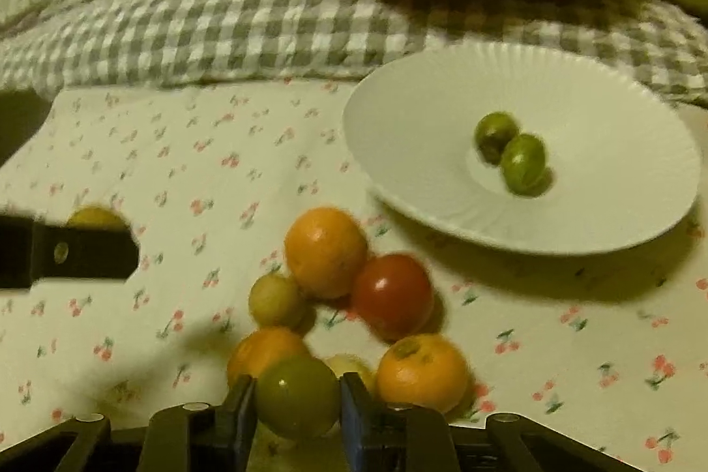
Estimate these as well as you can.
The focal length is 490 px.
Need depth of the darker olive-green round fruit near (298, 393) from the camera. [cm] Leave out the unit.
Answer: 12.8
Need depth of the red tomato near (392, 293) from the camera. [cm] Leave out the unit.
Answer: 19.9
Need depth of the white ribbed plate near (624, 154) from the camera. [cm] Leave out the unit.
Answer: 23.7
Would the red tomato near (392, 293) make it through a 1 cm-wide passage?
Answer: Nope
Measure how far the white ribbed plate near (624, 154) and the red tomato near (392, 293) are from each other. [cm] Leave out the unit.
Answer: 17.7
